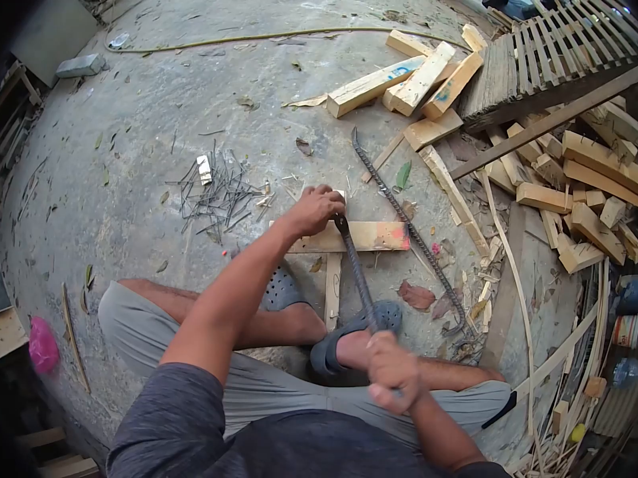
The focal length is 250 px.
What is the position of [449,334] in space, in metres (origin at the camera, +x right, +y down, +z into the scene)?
(0.409, 0.305, 0.656)

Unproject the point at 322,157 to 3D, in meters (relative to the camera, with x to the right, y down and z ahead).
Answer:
(0.009, -0.244, 0.704)

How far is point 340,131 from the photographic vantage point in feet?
2.364

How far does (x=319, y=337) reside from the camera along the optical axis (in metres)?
0.554

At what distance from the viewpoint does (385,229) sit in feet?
2.113

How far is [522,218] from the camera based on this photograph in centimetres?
64.2

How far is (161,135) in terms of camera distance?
664mm

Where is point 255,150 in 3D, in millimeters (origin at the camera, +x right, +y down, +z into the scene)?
(-193, -265, 687)

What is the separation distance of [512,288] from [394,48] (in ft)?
3.444

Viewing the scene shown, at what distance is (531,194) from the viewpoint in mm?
575

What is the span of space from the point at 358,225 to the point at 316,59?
0.666 meters

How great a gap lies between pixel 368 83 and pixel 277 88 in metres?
0.308

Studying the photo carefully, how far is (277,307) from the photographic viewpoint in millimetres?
582

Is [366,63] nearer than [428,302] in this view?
No

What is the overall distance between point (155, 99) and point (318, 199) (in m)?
0.810

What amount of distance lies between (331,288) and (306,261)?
0.347 feet

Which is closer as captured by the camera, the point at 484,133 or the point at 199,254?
the point at 199,254

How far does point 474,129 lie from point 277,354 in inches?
40.38

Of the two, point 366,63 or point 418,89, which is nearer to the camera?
point 418,89

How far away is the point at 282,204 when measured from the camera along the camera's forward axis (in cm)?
68.2

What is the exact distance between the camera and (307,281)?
66.5cm
